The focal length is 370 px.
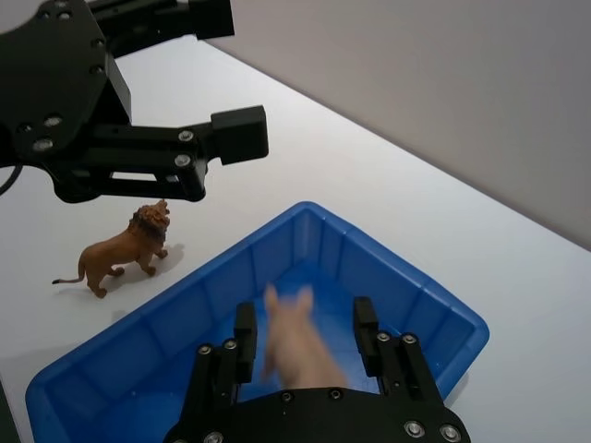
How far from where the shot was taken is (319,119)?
56.1 cm

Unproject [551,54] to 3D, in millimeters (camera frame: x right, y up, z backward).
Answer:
(245, 159, -343)

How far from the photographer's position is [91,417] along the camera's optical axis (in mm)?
252

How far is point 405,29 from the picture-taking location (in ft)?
1.443

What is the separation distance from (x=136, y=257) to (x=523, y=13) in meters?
0.431

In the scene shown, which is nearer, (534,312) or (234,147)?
(234,147)

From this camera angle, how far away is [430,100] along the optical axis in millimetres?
460

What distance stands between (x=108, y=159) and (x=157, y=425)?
0.740 feet

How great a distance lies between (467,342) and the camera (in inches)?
9.40

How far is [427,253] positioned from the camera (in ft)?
1.266

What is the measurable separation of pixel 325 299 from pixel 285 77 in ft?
1.464

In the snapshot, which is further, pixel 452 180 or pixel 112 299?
pixel 452 180

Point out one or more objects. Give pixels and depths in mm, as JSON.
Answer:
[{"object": "brown doll", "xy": [121, 252], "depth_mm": 320}, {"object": "table", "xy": [517, 278], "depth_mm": 365}]

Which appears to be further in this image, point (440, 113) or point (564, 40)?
point (440, 113)

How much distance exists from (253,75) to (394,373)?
623 millimetres

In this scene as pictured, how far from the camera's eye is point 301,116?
56.6cm

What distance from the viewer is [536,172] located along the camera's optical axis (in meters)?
0.403

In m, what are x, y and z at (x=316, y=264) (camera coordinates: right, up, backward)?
(0.022, -0.042, -0.360)
